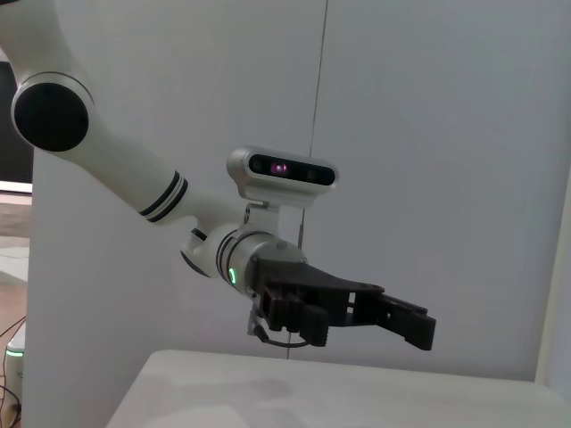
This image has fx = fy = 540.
Query: Is point <237, 399> less than 50 cm away from where the picture was taken?
(A) No
(B) Yes
Result: (A)
Query: Compute the depth of point <399, 375> in camera coordinates.
(A) 41.4 cm
(B) 74.5 cm
Result: (B)
Query: Tell me if point <97, 294> is nearer to the camera than 40 cm.
(A) No
(B) Yes
Result: (A)
Query: Tell me how far into the scene point <149, 352> sits, measured from the camera.
(A) 117.8 cm
(B) 76.4 cm
(C) 49.5 cm
(D) 32.1 cm
Result: (B)
Query: Is it more than 200 cm from the camera to point <401, 98>?
(A) Yes
(B) No
Result: (B)
Query: What depth would a depth sensor at the camera report for point <489, 399>?
(A) 70.0 cm
(B) 33.4 cm
Result: (A)
